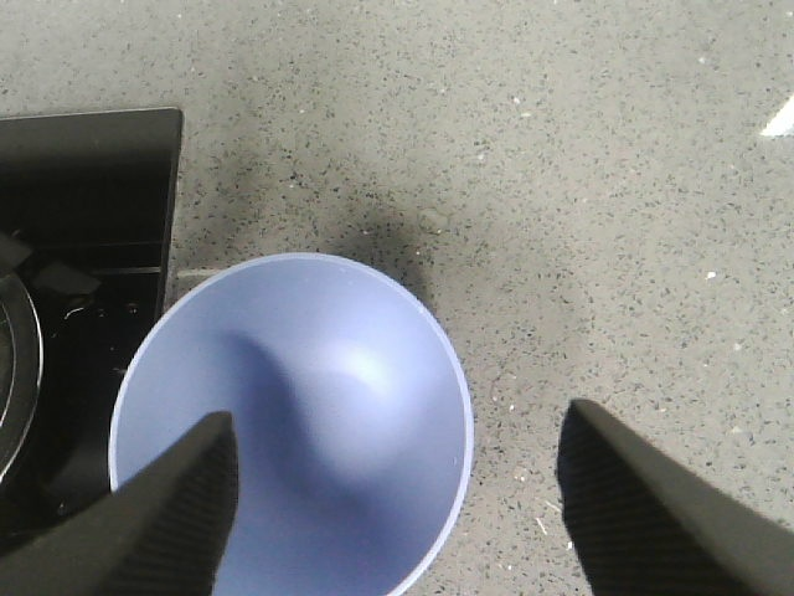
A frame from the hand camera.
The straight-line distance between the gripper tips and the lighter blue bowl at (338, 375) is 20.2 centimetres.
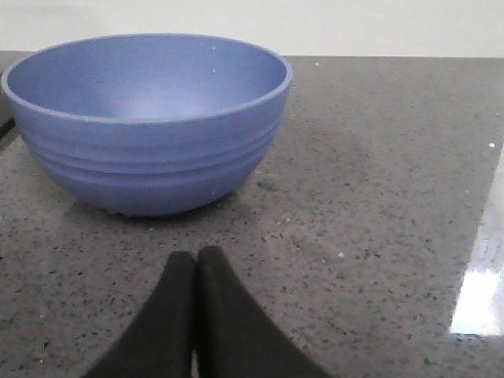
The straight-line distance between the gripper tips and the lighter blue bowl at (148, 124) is 9.7 centimetres.
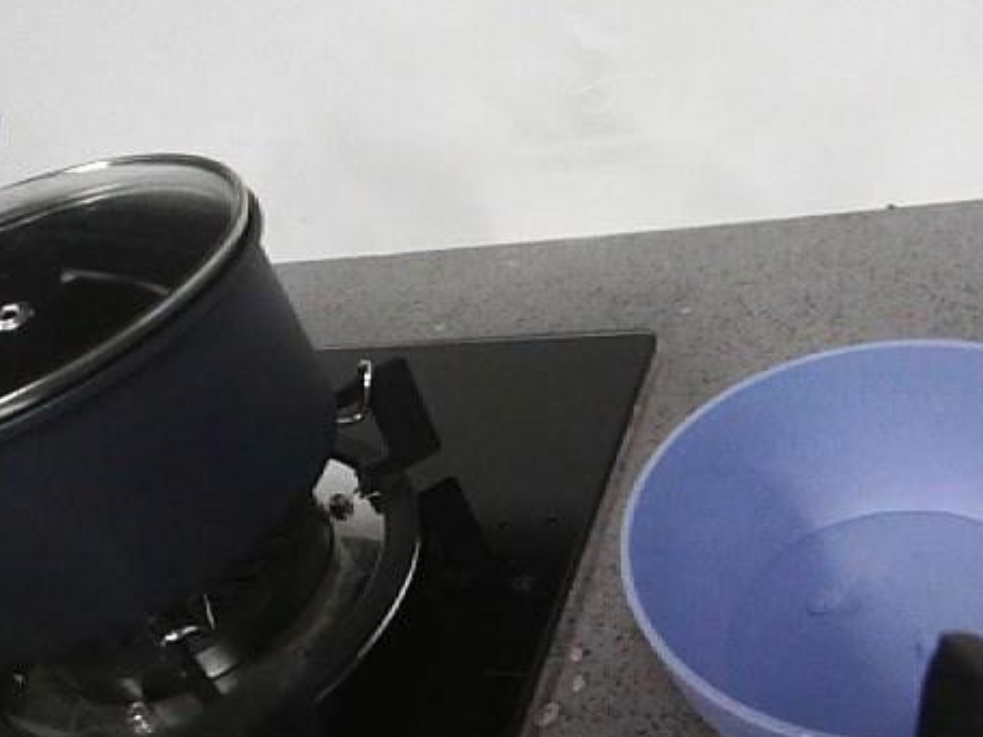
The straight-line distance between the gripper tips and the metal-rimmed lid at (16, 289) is 28.6 centimetres.
